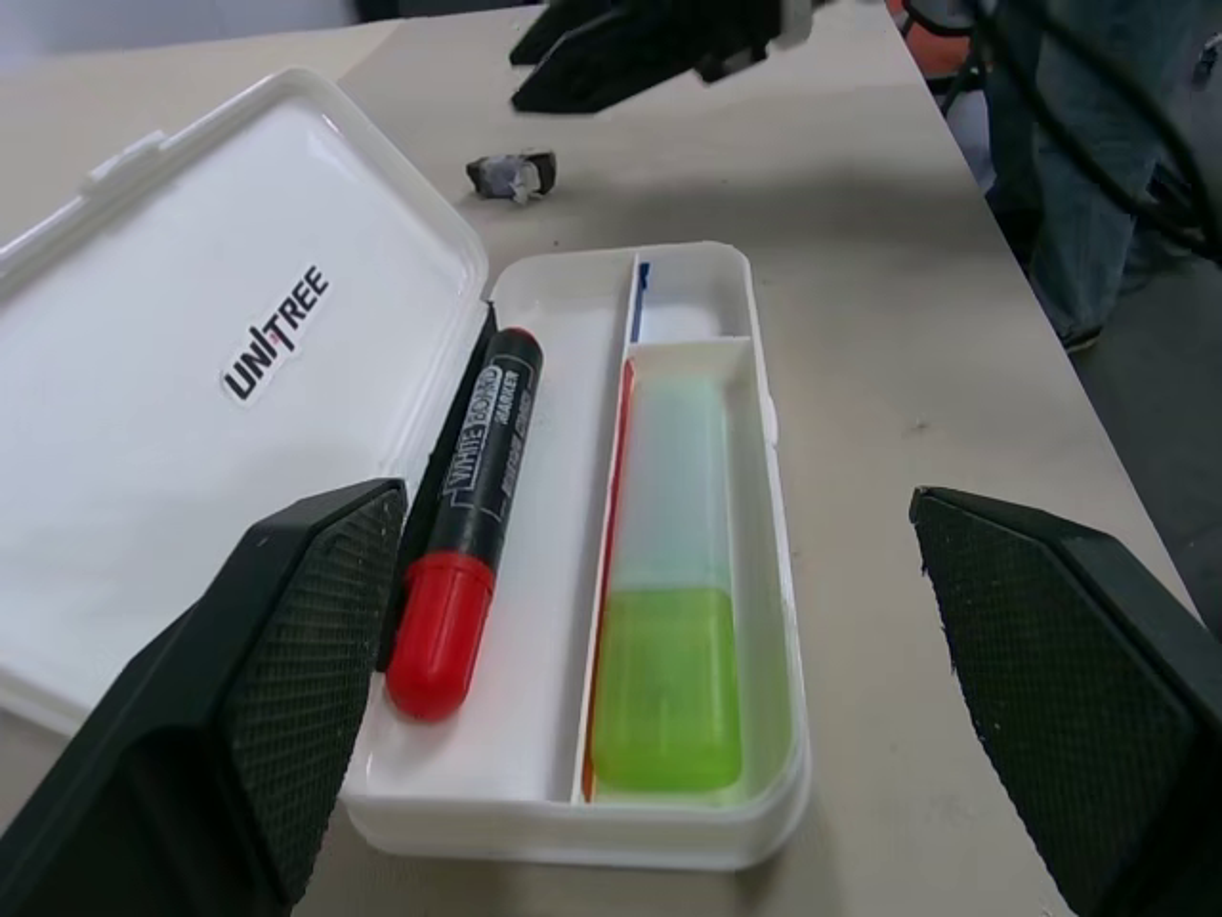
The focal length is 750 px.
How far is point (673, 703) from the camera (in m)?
0.134
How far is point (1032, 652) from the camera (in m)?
0.075
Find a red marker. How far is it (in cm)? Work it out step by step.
Location: (468, 518)
Endpoints: (435, 516), (504, 533)
Span in the image = √((504 - 435)² + (533 - 516)²) = 71 px
Actual span ≈ 1.5 cm
Depth = focal length × actual span / span in the image = 750 × 1.5 / 71 = 15.8 cm
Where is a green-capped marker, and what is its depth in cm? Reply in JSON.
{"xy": [669, 610], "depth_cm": 14.9}
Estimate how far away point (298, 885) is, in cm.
6.8
